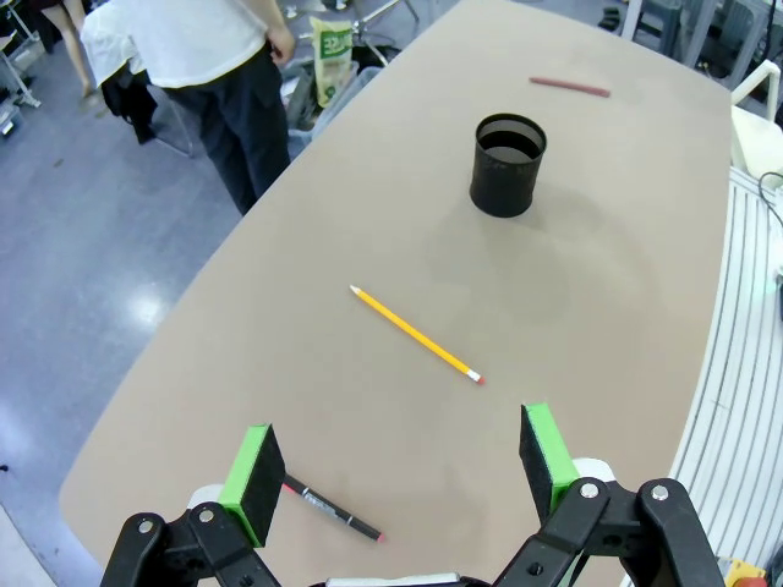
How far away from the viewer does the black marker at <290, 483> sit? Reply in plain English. From the look of it, the black marker at <290, 483> is 0.413 m from the camera.
